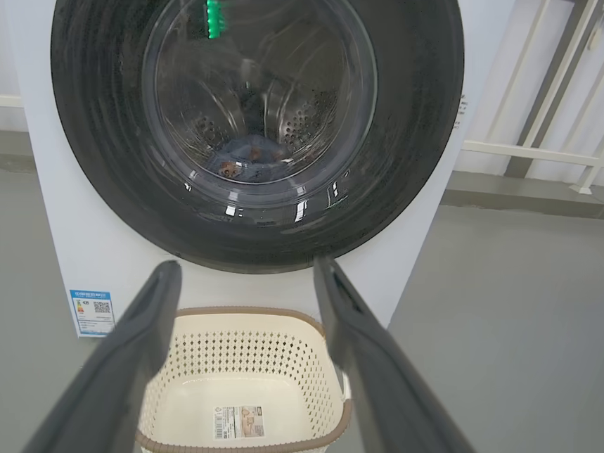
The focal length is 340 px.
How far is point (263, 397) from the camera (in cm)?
56.5
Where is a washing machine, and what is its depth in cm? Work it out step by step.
Pixel: (250, 91)
Opposite edges: (33, 149), (458, 149)
Size in pixels = 458 - 33 = 425 px
Actual size ≈ 58.2 cm
Distance from the camera = focal length * actual size / size in pixels = 340 * 58.2 / 425 = 46.6 cm
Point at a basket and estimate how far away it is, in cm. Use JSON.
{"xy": [247, 407], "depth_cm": 54.7}
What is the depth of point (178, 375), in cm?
56.9
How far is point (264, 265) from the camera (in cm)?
50.3
